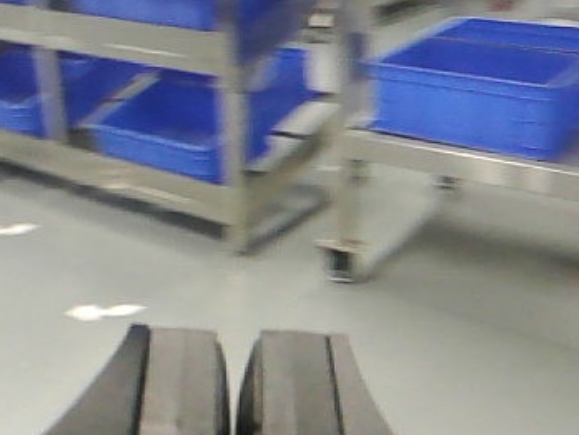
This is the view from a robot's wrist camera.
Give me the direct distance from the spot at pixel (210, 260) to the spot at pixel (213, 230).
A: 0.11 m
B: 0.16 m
B
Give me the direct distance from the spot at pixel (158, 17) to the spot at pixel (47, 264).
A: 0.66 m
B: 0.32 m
A
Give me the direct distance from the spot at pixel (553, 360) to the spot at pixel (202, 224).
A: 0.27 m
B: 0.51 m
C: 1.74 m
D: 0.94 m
D
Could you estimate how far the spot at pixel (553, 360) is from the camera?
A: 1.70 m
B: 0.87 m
A
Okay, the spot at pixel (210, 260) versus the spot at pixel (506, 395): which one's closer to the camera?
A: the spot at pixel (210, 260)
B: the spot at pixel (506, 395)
B
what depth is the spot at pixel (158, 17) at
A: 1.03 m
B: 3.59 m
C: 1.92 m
C
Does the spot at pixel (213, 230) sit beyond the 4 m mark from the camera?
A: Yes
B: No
B
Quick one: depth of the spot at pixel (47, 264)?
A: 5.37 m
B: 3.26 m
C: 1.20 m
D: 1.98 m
D
